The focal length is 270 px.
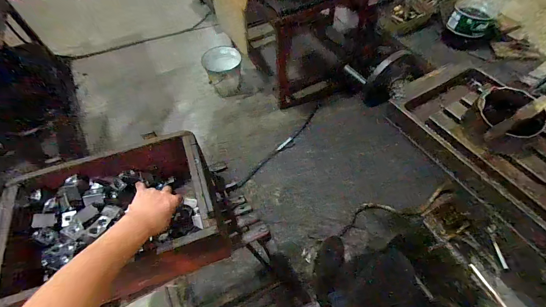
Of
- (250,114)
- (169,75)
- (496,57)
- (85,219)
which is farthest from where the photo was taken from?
(169,75)

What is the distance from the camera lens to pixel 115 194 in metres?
0.525

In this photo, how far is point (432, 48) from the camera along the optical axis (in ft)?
4.794

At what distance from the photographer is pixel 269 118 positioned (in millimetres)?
1822

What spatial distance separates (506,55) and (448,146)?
1.229 m

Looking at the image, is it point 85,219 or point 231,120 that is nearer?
point 85,219

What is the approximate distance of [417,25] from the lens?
4.735 feet

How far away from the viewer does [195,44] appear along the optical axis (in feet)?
6.542

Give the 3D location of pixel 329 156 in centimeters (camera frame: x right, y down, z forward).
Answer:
(31.0, 1.8, 147.2)

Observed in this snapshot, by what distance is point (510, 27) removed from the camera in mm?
1262

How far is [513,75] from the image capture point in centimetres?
130.5

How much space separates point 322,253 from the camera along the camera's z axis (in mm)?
1030

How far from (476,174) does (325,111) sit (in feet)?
3.772

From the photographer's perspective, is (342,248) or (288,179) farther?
(288,179)

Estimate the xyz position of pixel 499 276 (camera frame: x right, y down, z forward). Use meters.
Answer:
(0.428, 0.234, 0.505)

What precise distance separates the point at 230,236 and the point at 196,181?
184 millimetres

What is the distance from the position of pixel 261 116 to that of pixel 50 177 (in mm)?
1388

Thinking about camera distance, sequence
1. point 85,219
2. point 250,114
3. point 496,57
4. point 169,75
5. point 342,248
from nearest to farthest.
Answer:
point 85,219, point 342,248, point 496,57, point 250,114, point 169,75

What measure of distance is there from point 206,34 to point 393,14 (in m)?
1.350

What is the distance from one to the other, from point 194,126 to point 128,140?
0.548 m

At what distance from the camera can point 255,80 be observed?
173.7 centimetres

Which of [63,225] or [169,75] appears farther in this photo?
[169,75]

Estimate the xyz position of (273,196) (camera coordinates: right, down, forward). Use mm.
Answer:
(5, 239, 1481)
